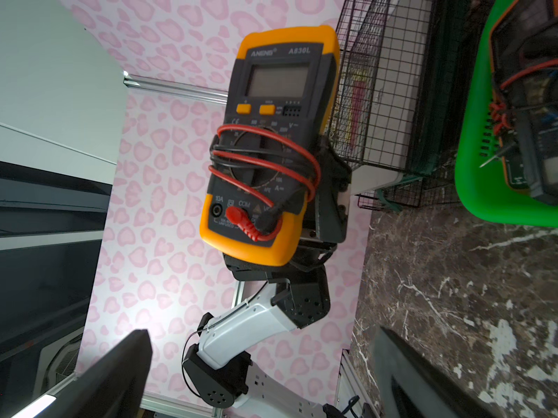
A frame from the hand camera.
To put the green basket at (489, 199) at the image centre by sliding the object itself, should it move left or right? Left.
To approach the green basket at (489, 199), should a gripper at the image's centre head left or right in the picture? Right.
